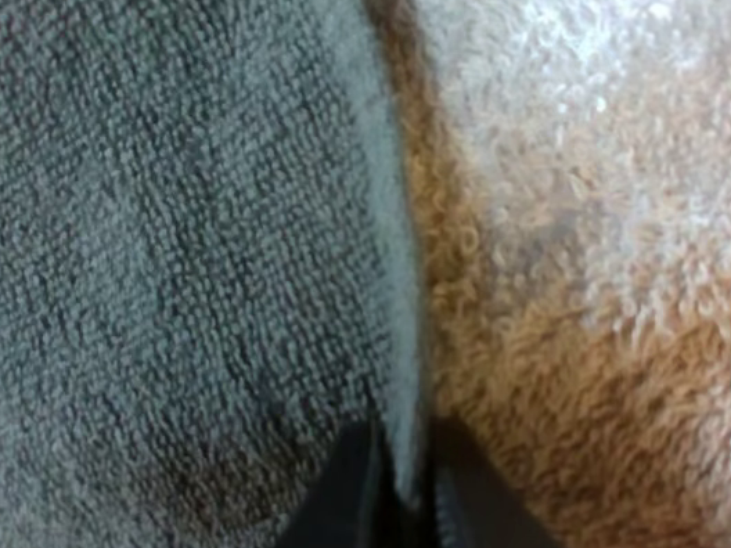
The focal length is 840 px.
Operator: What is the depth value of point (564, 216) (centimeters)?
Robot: 11.5 centimeters, roughly.
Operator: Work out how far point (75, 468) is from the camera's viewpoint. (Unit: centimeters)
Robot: Maybe 14.9 centimeters.
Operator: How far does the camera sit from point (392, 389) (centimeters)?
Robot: 12.0 centimeters or so.
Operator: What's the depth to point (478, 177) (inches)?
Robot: 4.7 inches.
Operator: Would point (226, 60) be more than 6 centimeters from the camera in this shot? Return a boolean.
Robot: True
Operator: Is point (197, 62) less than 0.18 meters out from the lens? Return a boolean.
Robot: True
